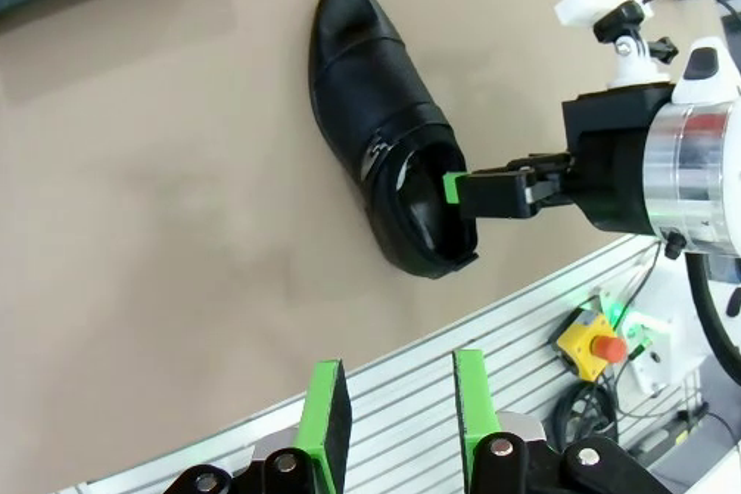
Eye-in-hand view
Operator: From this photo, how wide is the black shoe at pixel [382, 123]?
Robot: 96 millimetres
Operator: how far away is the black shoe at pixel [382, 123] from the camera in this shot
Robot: 422 millimetres
